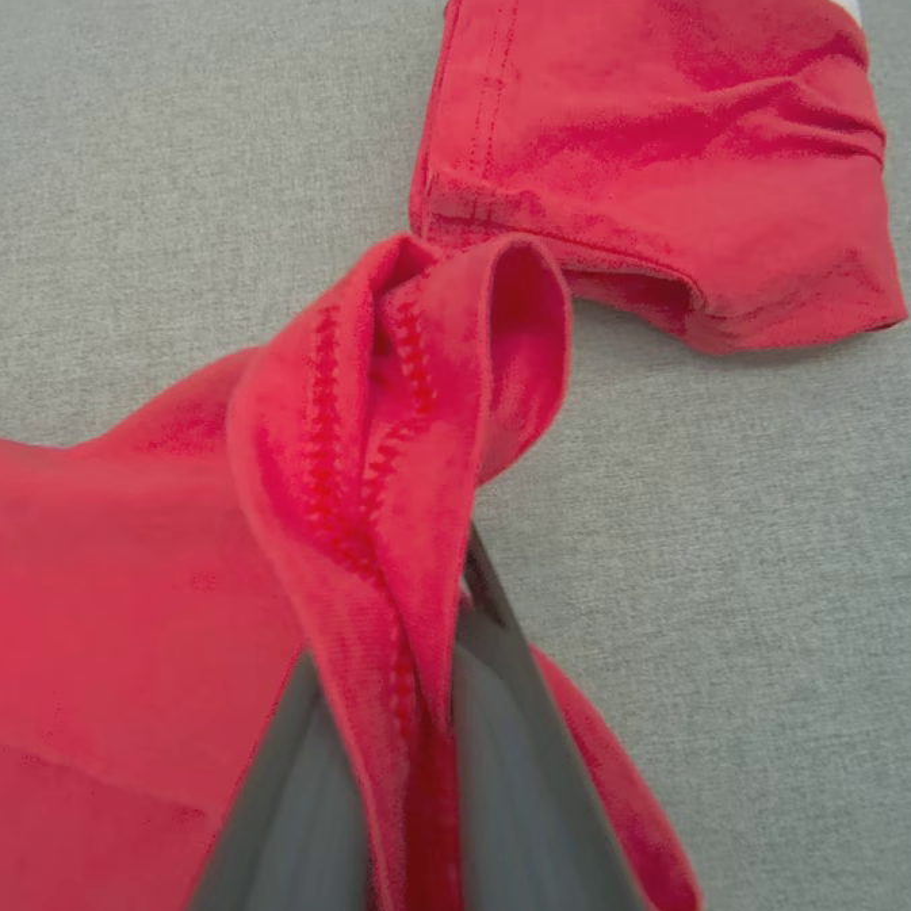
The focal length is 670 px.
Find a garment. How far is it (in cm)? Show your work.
Location: (655, 130)
Edge pixels: (416, 169), (881, 169)
Span in the image = 881 - 416 = 465 px
Actual span ≈ 14.7 cm
Depth = focal length × actual span / span in the image = 670 × 14.7 / 465 = 21.2 cm
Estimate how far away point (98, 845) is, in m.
0.178
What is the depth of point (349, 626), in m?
0.075
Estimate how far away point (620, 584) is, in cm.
20.1
